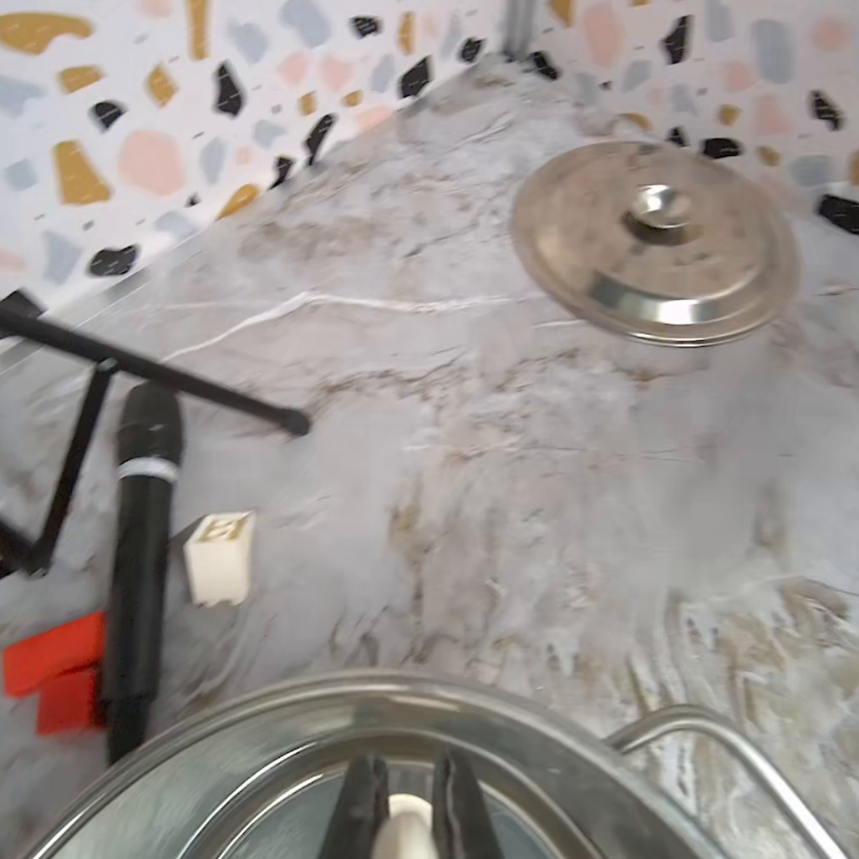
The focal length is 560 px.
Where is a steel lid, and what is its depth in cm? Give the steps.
Pixel: (654, 241)
Edges: (519, 194), (794, 291)
Size in the image = √((794 − 519)² + (291 − 194)²) = 292 px
Actual size ≈ 26.5 cm
Distance = focal length × actual size / size in the image = 560 × 26.5 / 292 = 50.8 cm
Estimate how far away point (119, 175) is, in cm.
47.6
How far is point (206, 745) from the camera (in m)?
0.18
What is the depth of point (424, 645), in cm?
35.5
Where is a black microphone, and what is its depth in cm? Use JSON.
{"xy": [153, 432], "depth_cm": 38.0}
